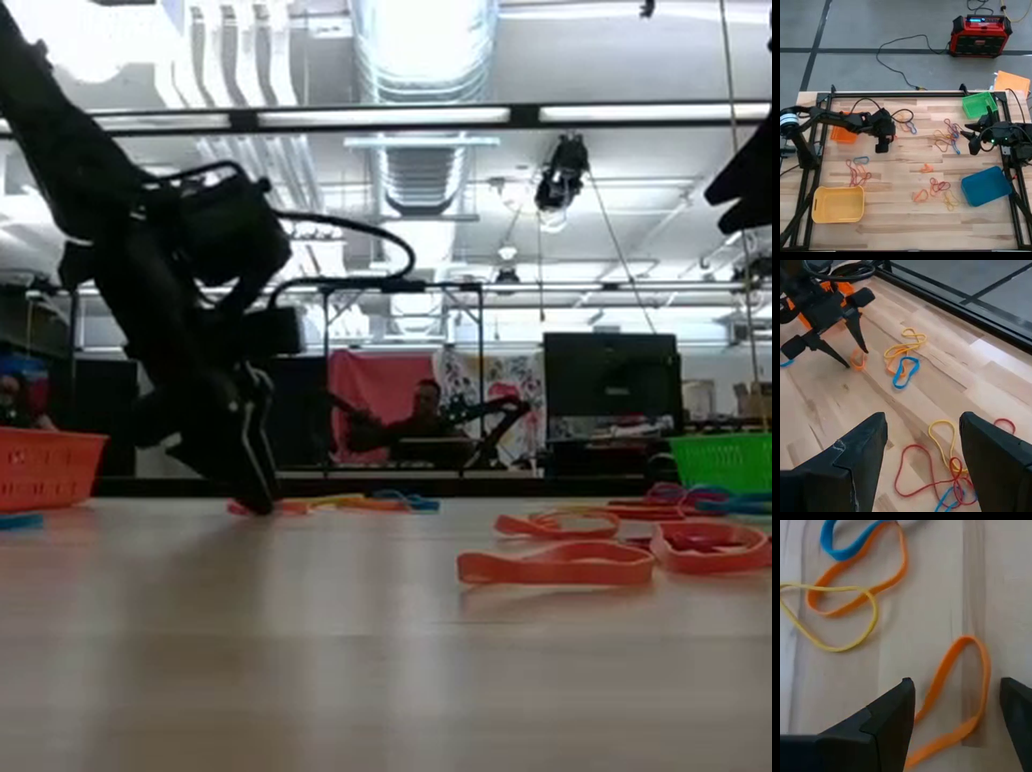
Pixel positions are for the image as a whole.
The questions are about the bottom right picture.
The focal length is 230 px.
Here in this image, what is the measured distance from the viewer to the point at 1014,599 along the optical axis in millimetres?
108

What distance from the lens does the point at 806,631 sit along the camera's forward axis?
0.446 ft

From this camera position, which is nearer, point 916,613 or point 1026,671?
point 1026,671

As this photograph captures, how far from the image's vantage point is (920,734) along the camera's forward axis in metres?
0.11

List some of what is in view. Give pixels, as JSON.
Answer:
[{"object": "yellow band", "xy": [795, 625]}, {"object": "orange band", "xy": [987, 677]}]

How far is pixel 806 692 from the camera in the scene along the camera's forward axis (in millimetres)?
131

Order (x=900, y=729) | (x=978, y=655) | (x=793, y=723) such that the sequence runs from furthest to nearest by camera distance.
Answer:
1. (x=793, y=723)
2. (x=978, y=655)
3. (x=900, y=729)

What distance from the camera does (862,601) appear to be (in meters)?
0.13

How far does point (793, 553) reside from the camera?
5.98 inches

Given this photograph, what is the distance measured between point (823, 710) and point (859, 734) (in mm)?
74

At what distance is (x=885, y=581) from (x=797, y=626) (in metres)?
0.06

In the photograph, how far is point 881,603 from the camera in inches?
5.05

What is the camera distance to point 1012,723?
3.43 inches

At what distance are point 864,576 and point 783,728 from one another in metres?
0.09

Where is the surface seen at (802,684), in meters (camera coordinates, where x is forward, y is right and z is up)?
(0.132, -0.056, -0.021)

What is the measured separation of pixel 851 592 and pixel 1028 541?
0.10 meters

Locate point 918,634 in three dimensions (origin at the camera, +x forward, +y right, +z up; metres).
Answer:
(0.119, 0.007, 0.006)

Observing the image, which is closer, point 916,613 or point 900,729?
point 900,729
